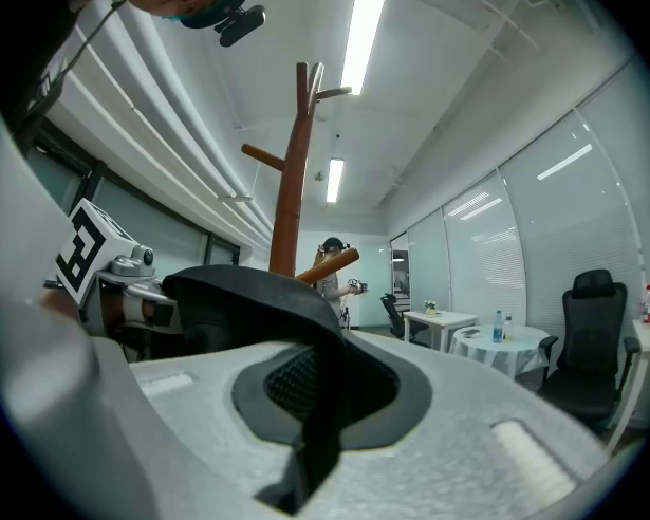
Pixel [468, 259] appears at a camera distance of 1.65 m.
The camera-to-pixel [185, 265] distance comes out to 1.76 m.
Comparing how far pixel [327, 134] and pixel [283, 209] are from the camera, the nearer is pixel [283, 209].
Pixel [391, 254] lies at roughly 4.13 m from the camera.
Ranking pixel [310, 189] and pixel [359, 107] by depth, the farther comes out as pixel [310, 189].
